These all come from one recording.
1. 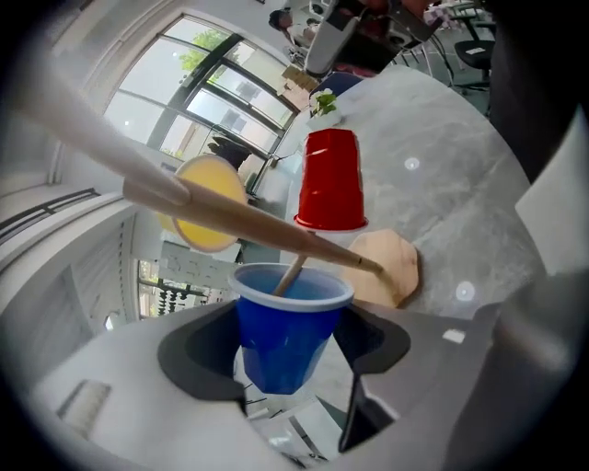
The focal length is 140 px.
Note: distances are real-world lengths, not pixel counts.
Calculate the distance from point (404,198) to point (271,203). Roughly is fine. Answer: 2.3 metres
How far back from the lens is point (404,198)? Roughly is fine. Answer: 0.2 metres
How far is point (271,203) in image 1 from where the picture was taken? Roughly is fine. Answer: 2.5 metres
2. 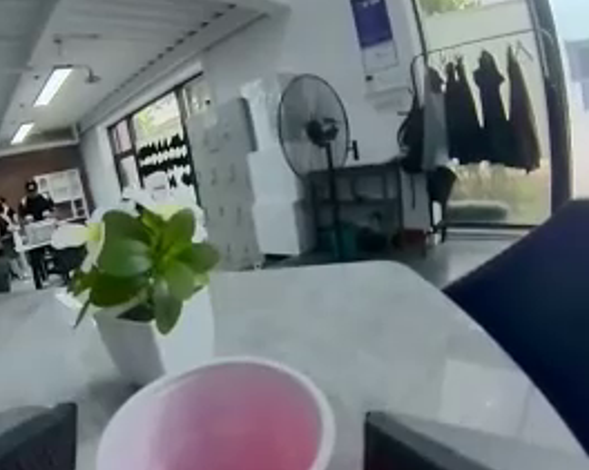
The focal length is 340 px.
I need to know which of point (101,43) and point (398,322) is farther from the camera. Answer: Point (101,43)
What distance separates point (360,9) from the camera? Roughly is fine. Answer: 2.6 metres
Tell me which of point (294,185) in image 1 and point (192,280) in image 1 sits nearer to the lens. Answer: Point (294,185) in image 1
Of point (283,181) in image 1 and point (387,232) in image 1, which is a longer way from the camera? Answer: Point (283,181) in image 1
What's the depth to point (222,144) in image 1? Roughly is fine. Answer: 2.3 metres
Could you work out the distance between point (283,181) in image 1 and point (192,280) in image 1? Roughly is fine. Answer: 2.9 metres
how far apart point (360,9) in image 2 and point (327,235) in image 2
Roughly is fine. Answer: 2.0 metres
